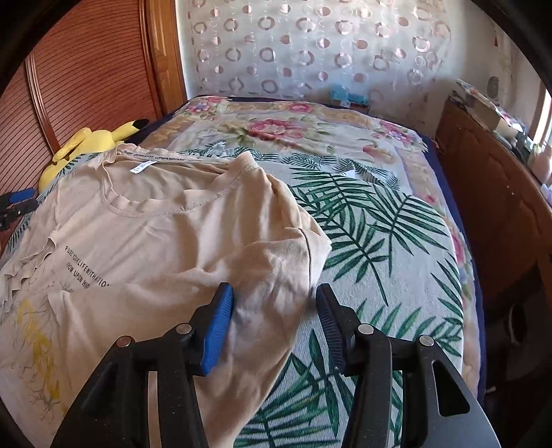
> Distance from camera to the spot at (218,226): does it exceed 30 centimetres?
No.
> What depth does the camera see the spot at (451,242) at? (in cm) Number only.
19.4
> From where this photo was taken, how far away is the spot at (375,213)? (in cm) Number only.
22.2
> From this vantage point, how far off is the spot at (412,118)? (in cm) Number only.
134.2
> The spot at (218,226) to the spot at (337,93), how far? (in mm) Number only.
1719
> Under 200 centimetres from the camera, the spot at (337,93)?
Yes.
